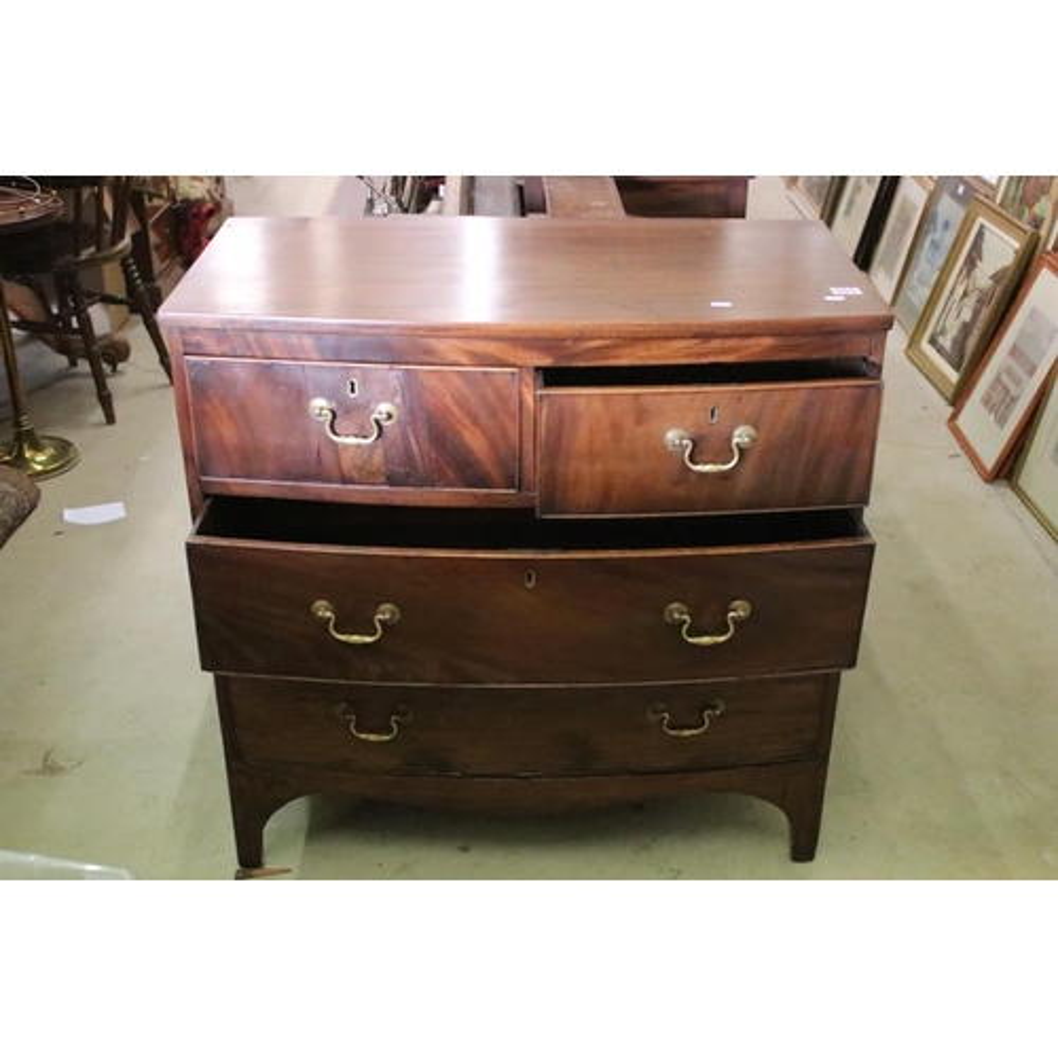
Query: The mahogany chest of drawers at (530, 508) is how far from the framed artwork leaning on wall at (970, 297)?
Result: 2.13 m
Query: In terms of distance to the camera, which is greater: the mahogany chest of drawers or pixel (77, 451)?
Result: pixel (77, 451)
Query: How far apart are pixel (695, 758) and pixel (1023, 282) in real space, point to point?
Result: 1.93 m
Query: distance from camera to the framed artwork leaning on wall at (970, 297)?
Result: 4.35 m
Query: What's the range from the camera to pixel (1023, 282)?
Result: 4.09 m
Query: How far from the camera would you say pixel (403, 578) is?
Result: 2.40 m
